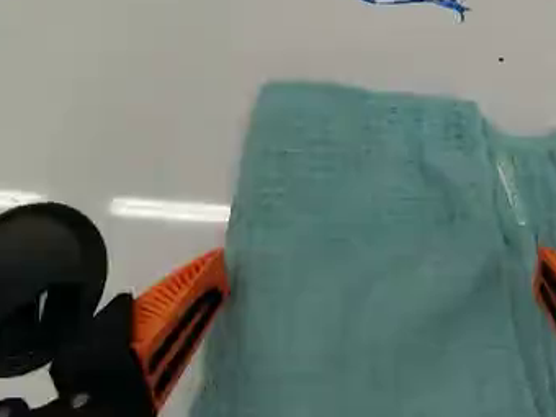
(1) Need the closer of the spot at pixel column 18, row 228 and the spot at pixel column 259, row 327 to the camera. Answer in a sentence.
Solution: The nearer one is the spot at pixel column 259, row 327.
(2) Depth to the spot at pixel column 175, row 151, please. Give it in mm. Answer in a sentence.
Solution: The camera is 246 mm from the spot at pixel column 175, row 151.
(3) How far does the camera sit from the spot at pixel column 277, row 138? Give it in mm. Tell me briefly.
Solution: Somewhere near 207 mm.
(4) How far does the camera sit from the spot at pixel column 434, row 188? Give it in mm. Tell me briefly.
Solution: 180 mm or so.
